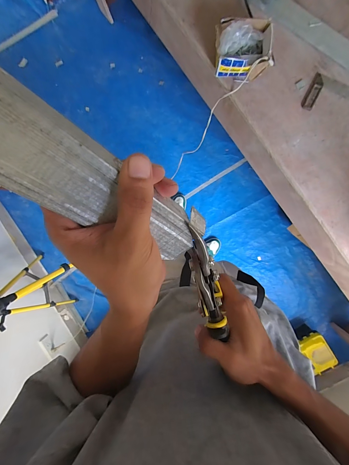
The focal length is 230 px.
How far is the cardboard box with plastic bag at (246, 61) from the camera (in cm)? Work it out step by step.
Endpoints: (247, 18), (247, 80)
True span ≈ 17.3 cm
Apparent span = 80 - 18 = 62 px
Depth = focal length · true span / apparent span = 230 · 17.3 / 62 = 64.2 cm
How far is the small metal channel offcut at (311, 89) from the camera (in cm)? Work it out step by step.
Endpoints: (320, 73), (303, 109)
True span ≈ 11.6 cm
Apparent span = √((320 - 303)² + (109 - 73)²) = 40 px
Depth = focal length · true span / apparent span = 230 · 11.6 / 40 = 66.7 cm
